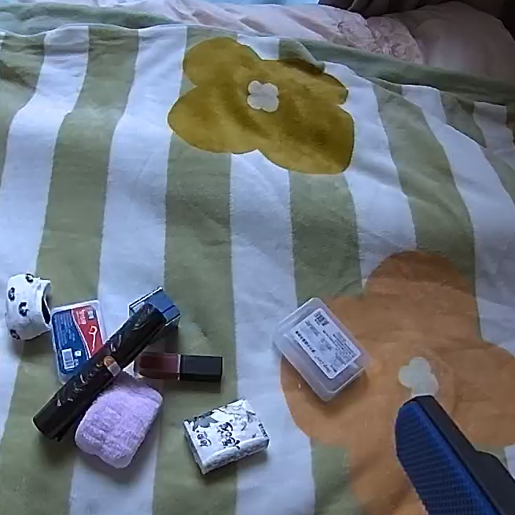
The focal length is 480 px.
Is a leftward move in the image the correct choice for getting from the long black tube to the tissue pack?
Answer: no
With y growing downward, would a filter keeping objects whose y is smaller than the y of the lilac pouch keep the spotted white toy?
Answer: yes
After trading the spots of the spotted white toy and the tissue pack, which way would the tissue pack have moved in the picture, left or right?
Answer: left
Which side of the long black tube is the inner side, facing the dark red lipstick, in the image, right or left?
Answer: right
If the lilac pouch gets towed away from the middle of the image, which side goes first, right or left?
Answer: left
Is the lilac pouch's pixel column index in the image lower than the spotted white toy's?
Answer: no
